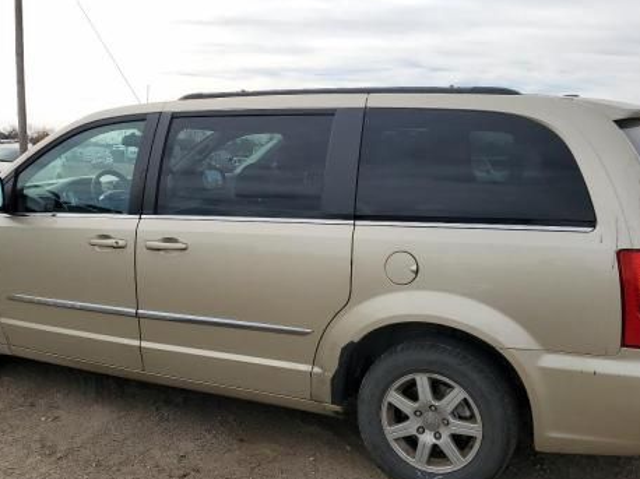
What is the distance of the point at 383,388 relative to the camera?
3319 millimetres

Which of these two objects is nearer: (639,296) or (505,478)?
(639,296)

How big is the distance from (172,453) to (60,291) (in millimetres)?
1150

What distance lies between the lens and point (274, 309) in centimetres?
346

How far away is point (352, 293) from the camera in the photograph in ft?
10.8

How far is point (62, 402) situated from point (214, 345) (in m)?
1.26

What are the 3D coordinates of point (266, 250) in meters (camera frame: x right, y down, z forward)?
(-0.26, 0.05, 3.45)

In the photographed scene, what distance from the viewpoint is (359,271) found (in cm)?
327

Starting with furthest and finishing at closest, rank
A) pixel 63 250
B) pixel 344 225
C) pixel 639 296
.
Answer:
pixel 63 250
pixel 344 225
pixel 639 296

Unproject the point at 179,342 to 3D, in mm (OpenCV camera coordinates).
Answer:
(-732, 539, 3758)

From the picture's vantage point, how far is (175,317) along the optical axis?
3726 millimetres

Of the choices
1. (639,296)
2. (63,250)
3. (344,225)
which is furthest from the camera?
(63,250)

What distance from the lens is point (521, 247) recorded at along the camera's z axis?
9.82ft

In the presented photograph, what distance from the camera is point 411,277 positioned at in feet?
10.4

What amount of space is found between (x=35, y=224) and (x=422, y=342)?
2358mm

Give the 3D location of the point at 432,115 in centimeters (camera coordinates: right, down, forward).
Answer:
(51, -56, 335)

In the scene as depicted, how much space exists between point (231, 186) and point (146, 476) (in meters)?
1.48

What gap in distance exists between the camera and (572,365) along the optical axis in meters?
2.95

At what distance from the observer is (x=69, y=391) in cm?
446

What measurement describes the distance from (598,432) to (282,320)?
1.46m

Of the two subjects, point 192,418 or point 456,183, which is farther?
point 192,418

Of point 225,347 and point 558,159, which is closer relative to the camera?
point 558,159

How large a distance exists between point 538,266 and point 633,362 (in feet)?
1.72
